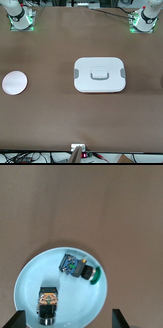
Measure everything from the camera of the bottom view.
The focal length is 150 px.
From one end to the other, the orange switch located at (x=47, y=305) is roughly 0.069 m.
Edge to edge, the orange switch located at (x=47, y=305) spans 0.034 m.
The blue plate located at (x=25, y=282) appears at a camera distance of 0.283 m.
